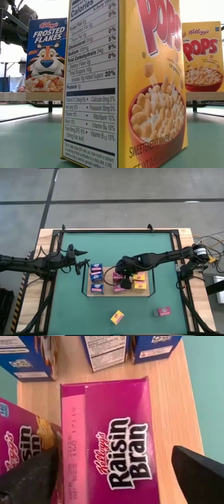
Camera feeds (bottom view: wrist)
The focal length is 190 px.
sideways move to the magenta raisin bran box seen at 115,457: Left by 0.5 centimetres
